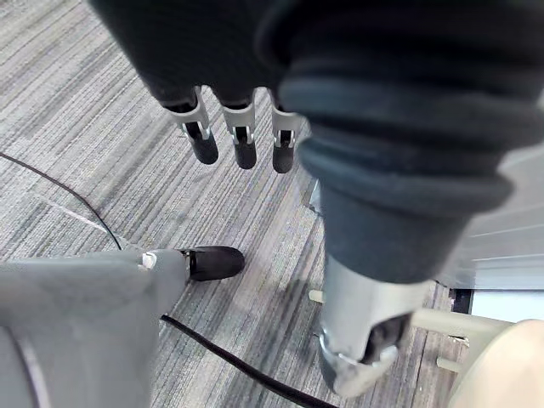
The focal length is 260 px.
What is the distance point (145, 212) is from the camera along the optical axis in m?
0.55

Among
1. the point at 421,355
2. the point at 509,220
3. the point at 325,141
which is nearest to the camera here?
the point at 325,141

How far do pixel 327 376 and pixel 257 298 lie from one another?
0.49 meters

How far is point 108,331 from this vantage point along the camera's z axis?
168mm

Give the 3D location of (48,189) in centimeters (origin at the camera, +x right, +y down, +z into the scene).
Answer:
(-45.3, -4.3, 51.0)

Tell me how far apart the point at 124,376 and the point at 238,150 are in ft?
0.56

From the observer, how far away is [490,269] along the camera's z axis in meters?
0.54

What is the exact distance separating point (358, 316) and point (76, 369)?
0.15m

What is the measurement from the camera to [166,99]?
80mm

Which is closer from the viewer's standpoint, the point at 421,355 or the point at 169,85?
the point at 169,85

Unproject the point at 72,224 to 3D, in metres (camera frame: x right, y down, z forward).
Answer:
(-0.404, 0.025, 0.509)

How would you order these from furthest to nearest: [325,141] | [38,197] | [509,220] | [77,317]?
[38,197]
[509,220]
[77,317]
[325,141]

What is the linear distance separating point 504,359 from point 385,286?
267 mm

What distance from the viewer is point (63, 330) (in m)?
0.14

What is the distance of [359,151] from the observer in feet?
0.16

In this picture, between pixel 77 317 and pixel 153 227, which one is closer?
pixel 77 317

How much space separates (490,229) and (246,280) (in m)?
0.46

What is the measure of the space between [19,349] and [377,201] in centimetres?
16.2

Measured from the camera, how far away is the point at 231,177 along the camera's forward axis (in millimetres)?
622

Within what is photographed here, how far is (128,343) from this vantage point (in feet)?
0.61

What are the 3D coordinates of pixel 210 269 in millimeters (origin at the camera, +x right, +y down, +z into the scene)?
(-134, 113, 511)

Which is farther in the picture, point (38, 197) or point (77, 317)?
point (38, 197)

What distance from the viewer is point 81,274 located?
0.18 meters
